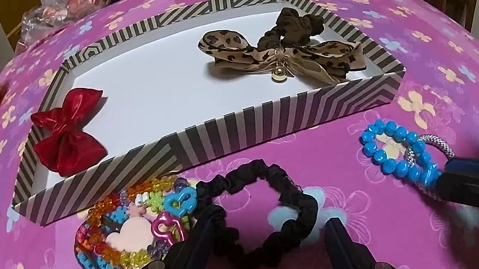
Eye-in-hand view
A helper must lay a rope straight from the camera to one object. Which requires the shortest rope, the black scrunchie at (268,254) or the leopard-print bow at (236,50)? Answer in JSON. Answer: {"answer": "the black scrunchie"}
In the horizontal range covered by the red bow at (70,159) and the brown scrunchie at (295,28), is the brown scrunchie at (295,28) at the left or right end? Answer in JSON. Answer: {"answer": "right"}
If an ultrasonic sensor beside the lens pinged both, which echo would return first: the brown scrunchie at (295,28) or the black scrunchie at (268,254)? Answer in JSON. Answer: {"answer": "the black scrunchie"}
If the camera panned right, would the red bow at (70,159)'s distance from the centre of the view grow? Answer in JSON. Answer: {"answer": "yes"}
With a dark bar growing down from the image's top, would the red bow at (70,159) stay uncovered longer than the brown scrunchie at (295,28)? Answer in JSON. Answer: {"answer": "yes"}
